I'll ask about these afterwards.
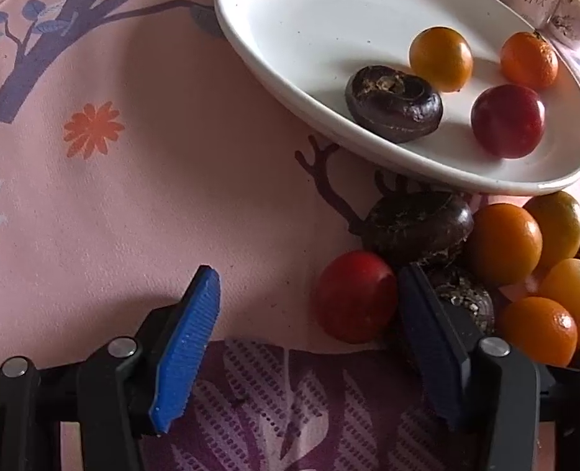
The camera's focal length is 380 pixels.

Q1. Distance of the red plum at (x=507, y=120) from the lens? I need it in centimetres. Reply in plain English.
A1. 15.7 cm from the camera.

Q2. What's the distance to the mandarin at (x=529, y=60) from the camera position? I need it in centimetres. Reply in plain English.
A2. Maybe 20.1 cm.

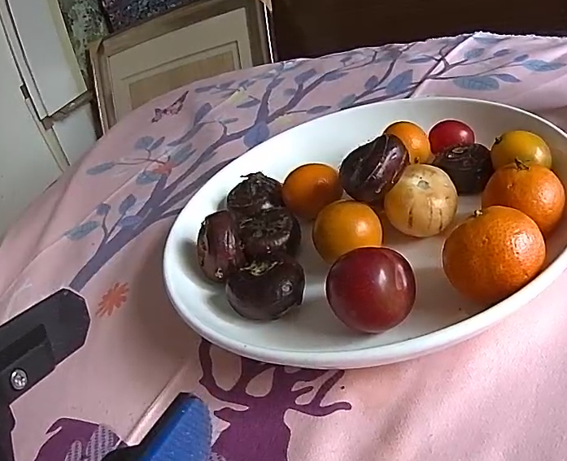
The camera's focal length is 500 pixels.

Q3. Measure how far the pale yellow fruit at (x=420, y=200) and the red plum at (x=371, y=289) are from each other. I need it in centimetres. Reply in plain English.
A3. The distance is about 7.1 cm.

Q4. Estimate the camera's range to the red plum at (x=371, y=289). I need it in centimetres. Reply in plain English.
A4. Around 21.2 cm.

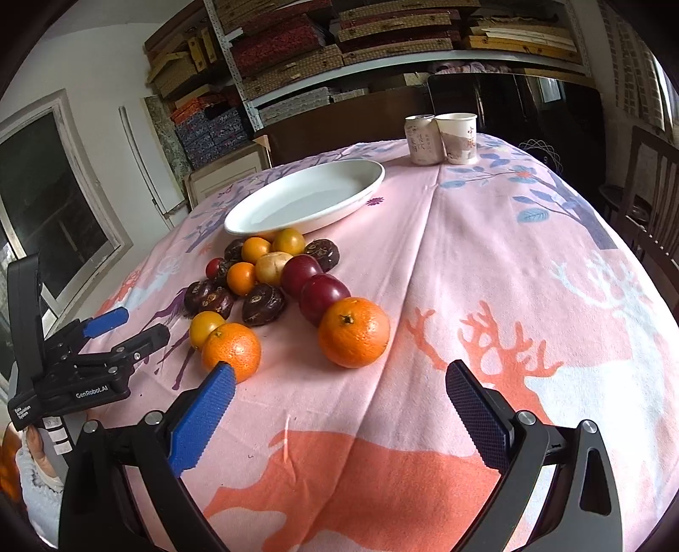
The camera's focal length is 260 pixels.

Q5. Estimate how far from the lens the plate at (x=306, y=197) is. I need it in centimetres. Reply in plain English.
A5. About 42.9 cm from the camera.

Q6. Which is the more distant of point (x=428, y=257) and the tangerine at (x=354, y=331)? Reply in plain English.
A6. I think point (x=428, y=257).

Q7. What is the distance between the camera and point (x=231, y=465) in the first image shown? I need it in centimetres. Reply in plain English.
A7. Looks like 10.8 cm.

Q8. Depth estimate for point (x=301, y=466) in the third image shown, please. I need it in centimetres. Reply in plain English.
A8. 11.9 cm or so.

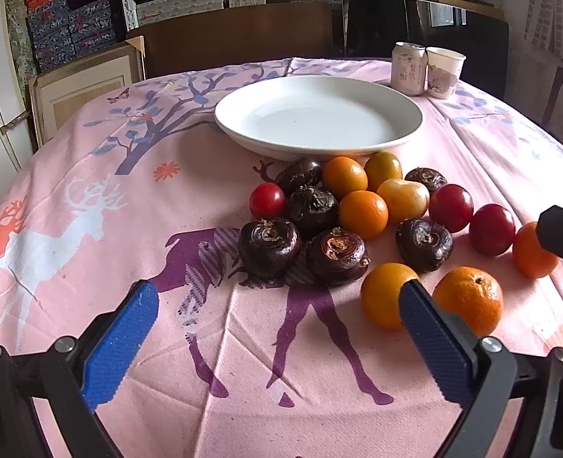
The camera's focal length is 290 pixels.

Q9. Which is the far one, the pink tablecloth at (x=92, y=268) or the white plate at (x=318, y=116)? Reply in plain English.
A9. The white plate is farther.

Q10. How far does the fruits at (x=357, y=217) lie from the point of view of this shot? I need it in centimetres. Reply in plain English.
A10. 20.1 cm.

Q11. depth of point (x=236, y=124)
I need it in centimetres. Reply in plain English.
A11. About 34.4 cm.

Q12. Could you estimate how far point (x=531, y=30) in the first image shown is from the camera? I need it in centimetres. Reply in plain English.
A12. Estimated at 23.6 cm.

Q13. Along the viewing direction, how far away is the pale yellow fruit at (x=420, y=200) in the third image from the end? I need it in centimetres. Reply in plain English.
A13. The depth is 25.8 cm.

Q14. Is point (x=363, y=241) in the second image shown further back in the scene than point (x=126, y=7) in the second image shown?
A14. no

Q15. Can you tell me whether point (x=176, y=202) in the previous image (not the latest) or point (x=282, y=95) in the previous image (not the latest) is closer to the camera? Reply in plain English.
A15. Pretty sure it's point (x=282, y=95) in the previous image (not the latest).

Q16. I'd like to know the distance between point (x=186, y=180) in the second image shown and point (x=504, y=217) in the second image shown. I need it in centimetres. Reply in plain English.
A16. Close to 33.1 cm.

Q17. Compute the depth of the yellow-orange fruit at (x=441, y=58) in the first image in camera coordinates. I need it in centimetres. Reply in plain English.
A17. Maybe 17.6 cm.

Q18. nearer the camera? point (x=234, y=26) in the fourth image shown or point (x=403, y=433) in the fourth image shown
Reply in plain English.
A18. point (x=403, y=433) in the fourth image shown

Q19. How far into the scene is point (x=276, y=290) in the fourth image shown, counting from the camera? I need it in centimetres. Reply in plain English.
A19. Roughly 19.0 cm from the viewpoint.

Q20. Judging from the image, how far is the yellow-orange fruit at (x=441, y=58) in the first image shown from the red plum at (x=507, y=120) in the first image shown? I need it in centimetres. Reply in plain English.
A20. approx 5.1 cm

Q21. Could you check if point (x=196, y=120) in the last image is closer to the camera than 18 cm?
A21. no

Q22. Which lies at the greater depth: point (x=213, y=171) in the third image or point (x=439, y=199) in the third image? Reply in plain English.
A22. Point (x=213, y=171) in the third image, I'd say.

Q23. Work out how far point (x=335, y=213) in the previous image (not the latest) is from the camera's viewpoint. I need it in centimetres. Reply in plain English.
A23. The camera is 29.1 cm from point (x=335, y=213) in the previous image (not the latest).

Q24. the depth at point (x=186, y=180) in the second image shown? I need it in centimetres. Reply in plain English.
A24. Estimated at 47.1 cm.

